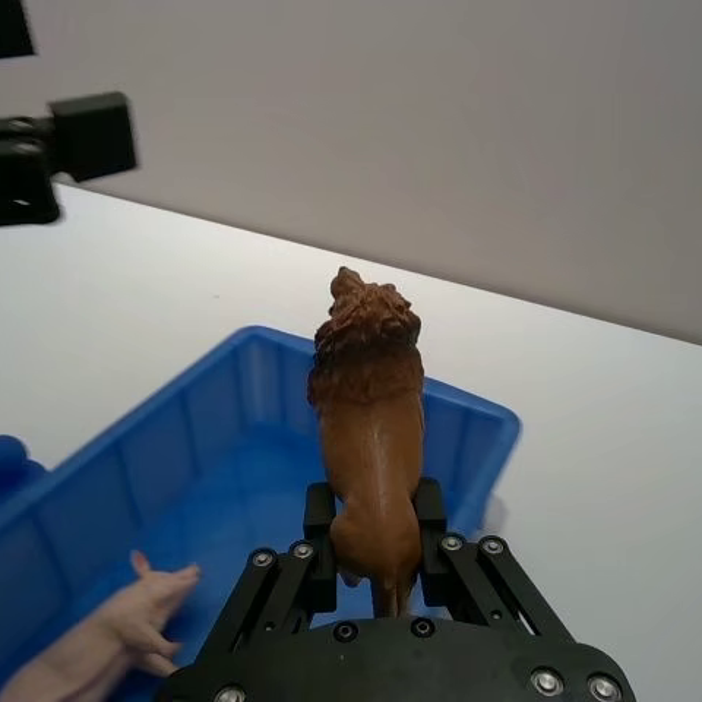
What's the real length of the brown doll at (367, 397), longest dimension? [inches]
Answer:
3.2 in
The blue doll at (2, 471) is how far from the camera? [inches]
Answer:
12.1 in
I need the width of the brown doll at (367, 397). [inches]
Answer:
1.1 in
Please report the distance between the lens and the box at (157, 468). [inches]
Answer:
12.1 in
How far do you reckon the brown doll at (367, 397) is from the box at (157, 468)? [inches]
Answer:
7.4 in
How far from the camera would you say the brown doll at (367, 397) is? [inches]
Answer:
6.4 in
